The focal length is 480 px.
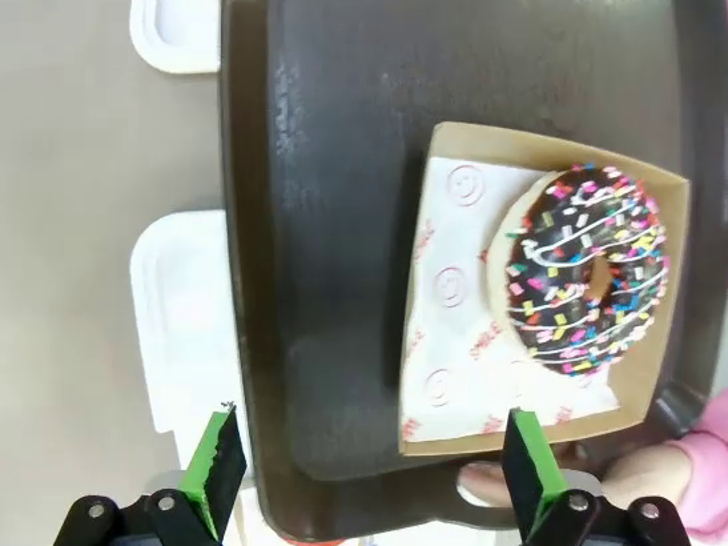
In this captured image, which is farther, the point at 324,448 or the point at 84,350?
the point at 84,350

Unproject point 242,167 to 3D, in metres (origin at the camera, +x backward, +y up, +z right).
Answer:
(-0.159, 0.036, -0.041)

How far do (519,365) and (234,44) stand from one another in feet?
0.58

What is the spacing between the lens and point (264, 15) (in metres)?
0.16

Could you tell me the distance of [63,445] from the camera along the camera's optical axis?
0.37m

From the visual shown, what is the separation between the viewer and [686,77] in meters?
0.22

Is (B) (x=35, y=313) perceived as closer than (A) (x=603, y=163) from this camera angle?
No

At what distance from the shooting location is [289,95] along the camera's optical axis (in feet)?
0.57

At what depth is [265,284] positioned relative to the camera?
17.9 cm

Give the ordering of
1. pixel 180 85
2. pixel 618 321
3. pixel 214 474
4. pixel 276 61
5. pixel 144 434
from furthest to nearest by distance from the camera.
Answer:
pixel 144 434 > pixel 180 85 > pixel 618 321 > pixel 276 61 > pixel 214 474

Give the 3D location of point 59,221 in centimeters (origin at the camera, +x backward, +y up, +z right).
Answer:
(-33.2, 4.3, -24.4)

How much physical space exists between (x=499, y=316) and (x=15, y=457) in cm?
45.1

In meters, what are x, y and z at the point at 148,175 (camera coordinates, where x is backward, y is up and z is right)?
(-0.346, 0.077, -0.168)

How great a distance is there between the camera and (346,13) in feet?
0.57

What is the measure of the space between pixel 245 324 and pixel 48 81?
0.30m

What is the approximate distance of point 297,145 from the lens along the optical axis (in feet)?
0.59

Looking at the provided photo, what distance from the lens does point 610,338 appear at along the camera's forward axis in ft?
0.63

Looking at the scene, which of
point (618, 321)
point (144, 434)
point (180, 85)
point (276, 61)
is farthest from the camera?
point (144, 434)

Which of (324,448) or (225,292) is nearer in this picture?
(324,448)

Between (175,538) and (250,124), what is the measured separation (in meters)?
0.13

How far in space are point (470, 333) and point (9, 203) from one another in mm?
362

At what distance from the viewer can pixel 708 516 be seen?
0.747 feet

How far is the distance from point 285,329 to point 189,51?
240mm
